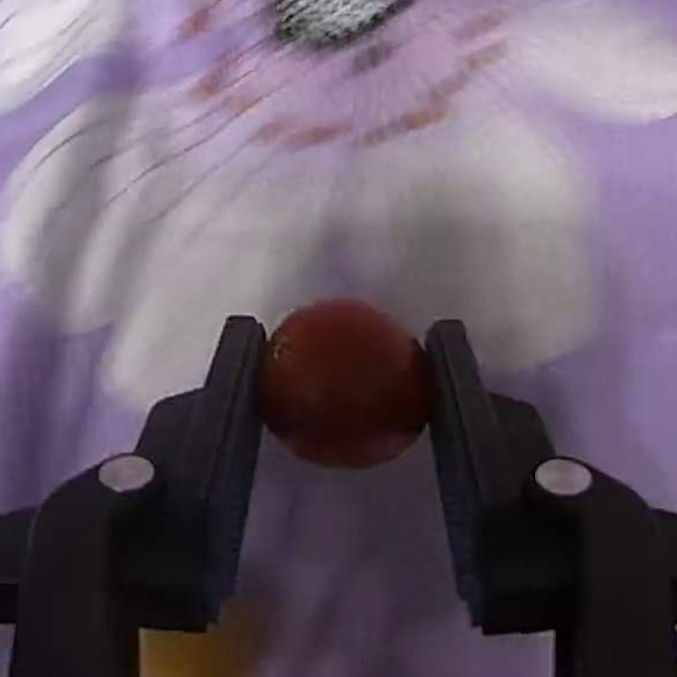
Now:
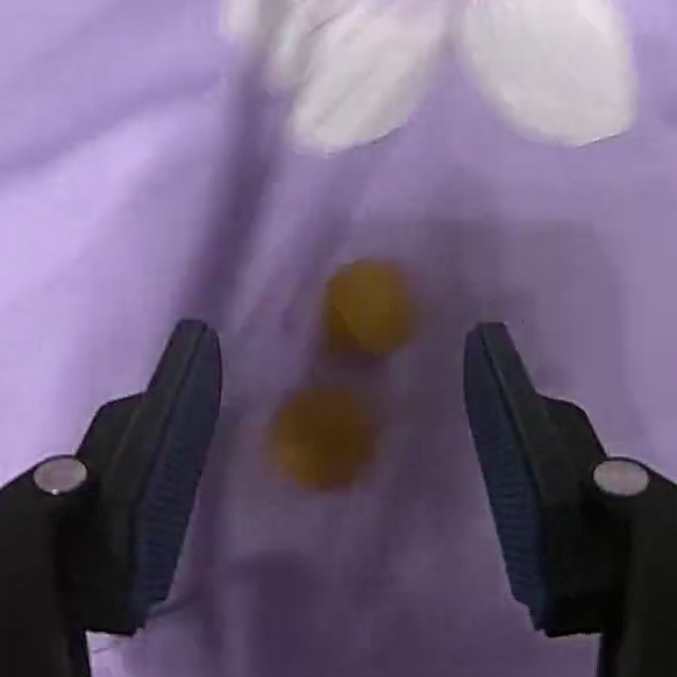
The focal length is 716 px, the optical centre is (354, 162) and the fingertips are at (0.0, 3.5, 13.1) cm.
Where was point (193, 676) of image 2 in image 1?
out of view
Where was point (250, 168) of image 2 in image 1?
[48, 433]
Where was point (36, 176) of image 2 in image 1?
out of view
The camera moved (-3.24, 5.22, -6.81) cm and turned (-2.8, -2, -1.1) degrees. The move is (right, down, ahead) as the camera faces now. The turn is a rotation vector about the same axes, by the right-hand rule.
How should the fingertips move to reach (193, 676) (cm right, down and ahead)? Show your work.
Same point in image 1: out of view, so can't triangulate
Depth by eye ≈ 13.7 cm
Right of the camera ≈ -3.9 cm
Down from the camera ≈ 12.4 cm
From the fingertips = (right, down, depth) - fingertips = (-3.9, 12.4, 13.7) - (0.0, 3.5, 13.1) = (-3.9, 8.9, 0.6) cm
Would the fingertips close on that exact spot? no
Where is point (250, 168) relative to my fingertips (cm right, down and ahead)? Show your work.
Same point in image 1: (48, 433)
Lens distortion: too large to triangulate
Depth by eye ≈ 20.3 cm
Right of the camera = (x - centre x) · depth / focal length = (250 - 354) · 20.3 / 716 = -2.9 cm
Down from the camera = (y - centre y) · depth / focal length = (168 - 162) · 20.3 / 716 = 0.2 cm
From the fingertips = (right, down, depth) - fingertips = (-2.9, 0.2, 20.3) - (0.0, 3.5, 13.1) = (-2.9, -3.3, 7.2) cm
Would the fingertips close on that exact spot? no
